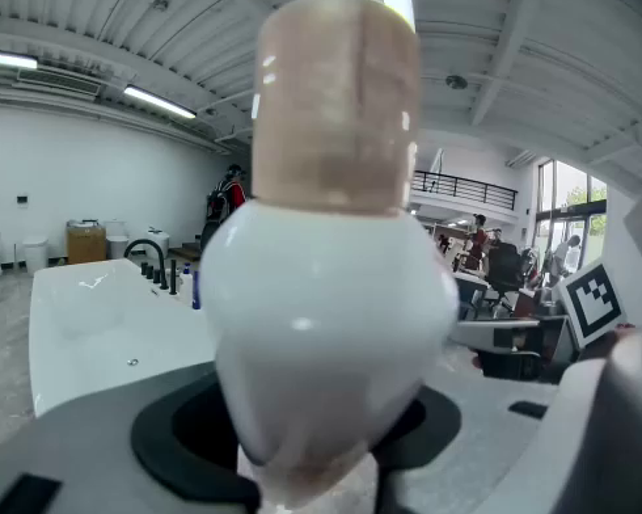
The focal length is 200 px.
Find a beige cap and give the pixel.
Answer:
(337, 119)

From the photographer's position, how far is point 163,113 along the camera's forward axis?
263.8 cm

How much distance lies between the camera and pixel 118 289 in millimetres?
775

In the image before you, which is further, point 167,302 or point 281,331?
point 167,302

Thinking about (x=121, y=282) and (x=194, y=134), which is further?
(x=194, y=134)

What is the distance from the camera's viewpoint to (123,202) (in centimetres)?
256.7

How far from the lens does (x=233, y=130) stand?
3.601 m

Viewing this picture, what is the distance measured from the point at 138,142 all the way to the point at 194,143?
1.305 meters

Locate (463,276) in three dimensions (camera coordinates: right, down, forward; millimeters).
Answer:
(1853, 235, 2312)

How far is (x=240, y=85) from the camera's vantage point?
7.285ft

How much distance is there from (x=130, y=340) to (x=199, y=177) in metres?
4.813

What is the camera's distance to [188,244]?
4.106 metres

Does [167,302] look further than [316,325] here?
Yes

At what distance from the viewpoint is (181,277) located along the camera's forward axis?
2.698 feet

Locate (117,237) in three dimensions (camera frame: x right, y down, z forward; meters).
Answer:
(-3.431, -0.355, 2.349)

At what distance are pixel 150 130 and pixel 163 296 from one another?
13.181 feet

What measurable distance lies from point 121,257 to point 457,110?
5684 millimetres

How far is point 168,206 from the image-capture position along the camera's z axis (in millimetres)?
3498
